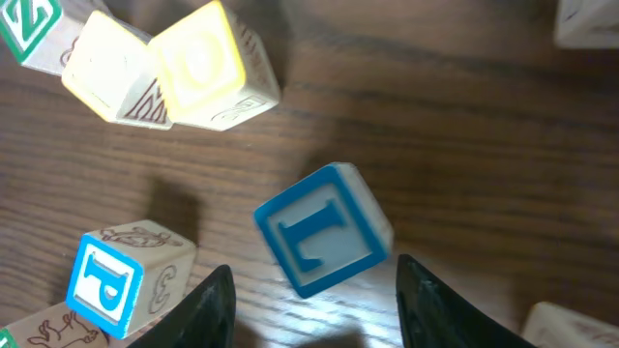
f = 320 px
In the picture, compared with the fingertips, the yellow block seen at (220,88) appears higher.
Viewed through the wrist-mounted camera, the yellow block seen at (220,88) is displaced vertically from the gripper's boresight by 2.1 in up.
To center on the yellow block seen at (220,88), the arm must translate left.
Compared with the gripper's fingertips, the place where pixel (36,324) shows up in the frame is lower.
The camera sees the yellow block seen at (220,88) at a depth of 3.8 in.
